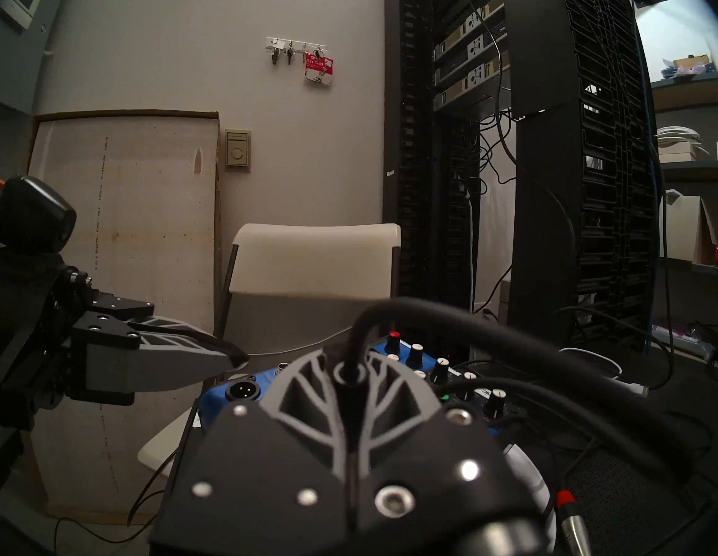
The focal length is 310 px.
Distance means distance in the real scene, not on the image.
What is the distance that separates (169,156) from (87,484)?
1.06 meters

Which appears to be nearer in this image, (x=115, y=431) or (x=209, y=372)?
(x=209, y=372)

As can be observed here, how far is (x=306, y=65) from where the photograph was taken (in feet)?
3.24

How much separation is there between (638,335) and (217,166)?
1.18 meters

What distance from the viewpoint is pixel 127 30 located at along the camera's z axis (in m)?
0.77

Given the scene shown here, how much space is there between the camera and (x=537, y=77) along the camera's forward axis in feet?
1.54

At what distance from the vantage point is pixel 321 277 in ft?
2.70

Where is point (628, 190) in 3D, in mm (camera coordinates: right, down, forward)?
(500, -159, 485)

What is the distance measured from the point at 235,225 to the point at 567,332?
3.205 feet

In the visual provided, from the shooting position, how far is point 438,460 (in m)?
0.06

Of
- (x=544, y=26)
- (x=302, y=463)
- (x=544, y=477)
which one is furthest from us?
(x=544, y=26)

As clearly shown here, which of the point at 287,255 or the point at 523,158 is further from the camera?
the point at 287,255

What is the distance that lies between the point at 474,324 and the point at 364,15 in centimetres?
144.1

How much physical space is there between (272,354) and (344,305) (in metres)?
0.33

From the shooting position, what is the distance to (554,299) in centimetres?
48.7

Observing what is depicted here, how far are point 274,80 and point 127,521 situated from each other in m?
1.54

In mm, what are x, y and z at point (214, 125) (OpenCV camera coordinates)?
(-451, -478, 872)

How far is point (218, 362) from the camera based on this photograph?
0.548 ft

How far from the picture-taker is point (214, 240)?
0.86 m

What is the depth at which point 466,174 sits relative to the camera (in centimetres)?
114.7

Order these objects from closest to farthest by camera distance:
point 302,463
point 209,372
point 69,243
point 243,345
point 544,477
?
point 302,463, point 209,372, point 544,477, point 69,243, point 243,345

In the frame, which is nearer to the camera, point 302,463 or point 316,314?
point 302,463

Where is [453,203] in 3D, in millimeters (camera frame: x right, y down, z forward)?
(355, -278, 1118)
